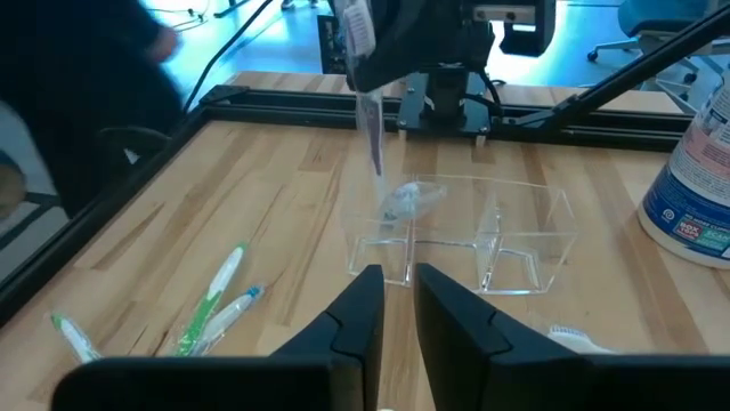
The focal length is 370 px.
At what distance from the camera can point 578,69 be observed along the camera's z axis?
8.249 ft

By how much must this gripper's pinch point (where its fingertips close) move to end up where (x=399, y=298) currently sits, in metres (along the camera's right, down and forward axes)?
(0.019, 0.060, 0.219)

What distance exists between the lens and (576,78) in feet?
7.914

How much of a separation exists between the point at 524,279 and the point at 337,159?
272 millimetres

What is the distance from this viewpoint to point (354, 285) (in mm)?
89

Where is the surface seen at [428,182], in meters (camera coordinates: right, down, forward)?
(0.074, -0.033, 0.449)

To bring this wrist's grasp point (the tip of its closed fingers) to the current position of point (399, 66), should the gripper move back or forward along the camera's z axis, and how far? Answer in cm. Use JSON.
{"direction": "forward", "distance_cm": 13.7}

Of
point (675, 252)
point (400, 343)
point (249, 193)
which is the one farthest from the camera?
point (249, 193)

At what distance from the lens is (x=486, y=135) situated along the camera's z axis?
49.1 cm

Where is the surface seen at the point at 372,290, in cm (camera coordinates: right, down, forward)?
(0.1, 1.9, 8.4)

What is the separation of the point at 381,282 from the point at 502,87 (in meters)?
0.616

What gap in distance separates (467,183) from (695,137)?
0.689ft

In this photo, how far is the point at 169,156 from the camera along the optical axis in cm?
49.6

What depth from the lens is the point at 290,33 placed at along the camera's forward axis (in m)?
3.427

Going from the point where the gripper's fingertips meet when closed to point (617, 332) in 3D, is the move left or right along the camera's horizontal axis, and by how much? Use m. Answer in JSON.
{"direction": "right", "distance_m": 0.193}

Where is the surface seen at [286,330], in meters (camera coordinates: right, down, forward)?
(-0.067, 0.102, 0.309)

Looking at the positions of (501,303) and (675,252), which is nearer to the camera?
(501,303)

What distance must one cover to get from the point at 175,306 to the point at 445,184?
312 millimetres

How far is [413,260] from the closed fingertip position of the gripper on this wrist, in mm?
254

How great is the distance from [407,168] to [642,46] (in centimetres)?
207.1

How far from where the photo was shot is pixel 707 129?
29.8 cm

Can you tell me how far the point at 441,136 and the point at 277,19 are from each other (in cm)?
387.7

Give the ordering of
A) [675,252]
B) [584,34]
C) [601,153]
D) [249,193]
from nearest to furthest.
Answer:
1. [675,252]
2. [249,193]
3. [601,153]
4. [584,34]

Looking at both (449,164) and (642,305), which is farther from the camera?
(449,164)

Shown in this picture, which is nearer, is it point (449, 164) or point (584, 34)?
point (449, 164)

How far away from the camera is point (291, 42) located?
3.230 m

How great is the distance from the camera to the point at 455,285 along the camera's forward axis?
3.46 inches
